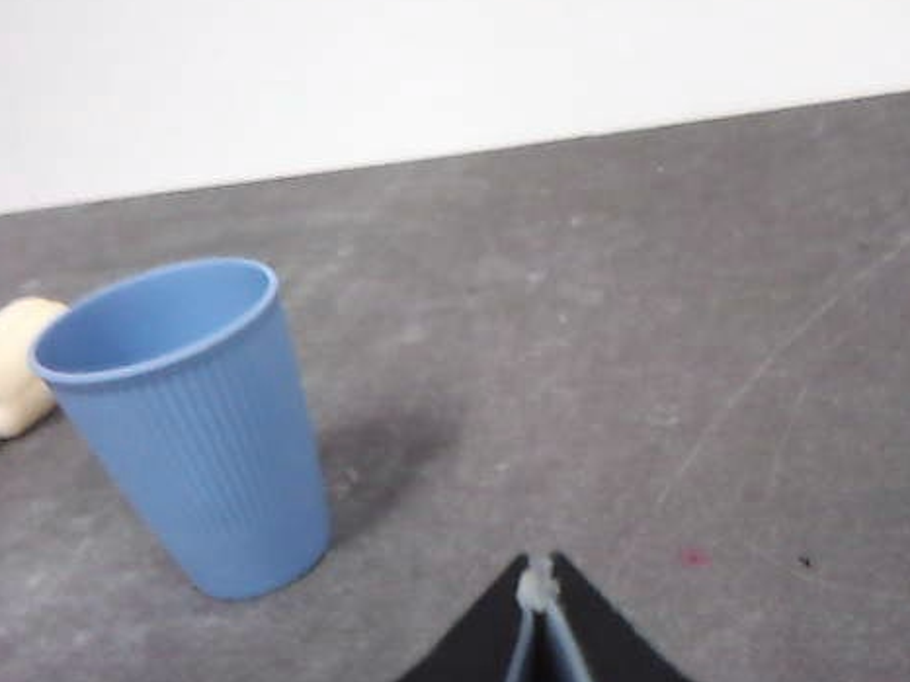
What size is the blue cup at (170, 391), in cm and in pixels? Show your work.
Actual size ~ 12.0 cm
Endpoints: (143, 274), (219, 597)
Apparent size = sqrt((219 - 143)**2 + (597 - 274)**2) = 332 px
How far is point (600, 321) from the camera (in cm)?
46.4
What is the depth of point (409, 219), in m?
0.647
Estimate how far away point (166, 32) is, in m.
0.743
